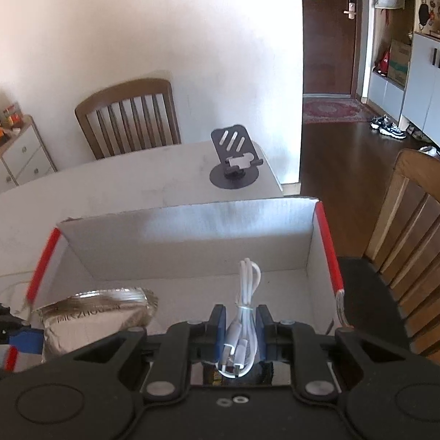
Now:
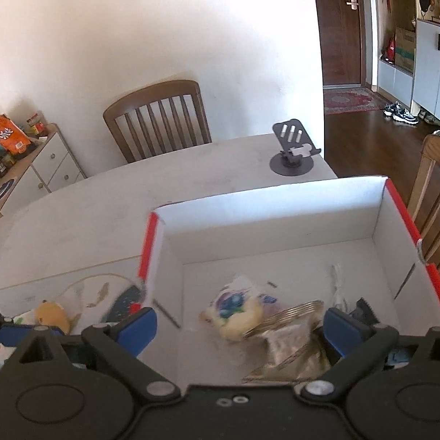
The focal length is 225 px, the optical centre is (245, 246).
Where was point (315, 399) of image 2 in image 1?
on the gripper
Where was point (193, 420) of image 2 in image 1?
on the gripper
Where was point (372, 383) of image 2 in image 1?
on the gripper
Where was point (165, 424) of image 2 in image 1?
on the gripper
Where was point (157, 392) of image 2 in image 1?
on the gripper
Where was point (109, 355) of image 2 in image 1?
on the gripper
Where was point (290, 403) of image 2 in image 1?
on the gripper
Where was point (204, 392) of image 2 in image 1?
on the gripper
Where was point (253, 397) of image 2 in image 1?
on the gripper
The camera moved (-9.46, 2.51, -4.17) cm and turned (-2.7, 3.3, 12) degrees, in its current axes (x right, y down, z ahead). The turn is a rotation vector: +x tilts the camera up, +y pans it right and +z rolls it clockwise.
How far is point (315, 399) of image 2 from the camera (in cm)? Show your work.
In image 1: it moves with the camera, so can't triangulate
Depth ≈ 4.9 cm
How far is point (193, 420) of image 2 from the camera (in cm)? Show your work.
In image 1: it moves with the camera, so can't triangulate
Depth ≈ 4.2 cm
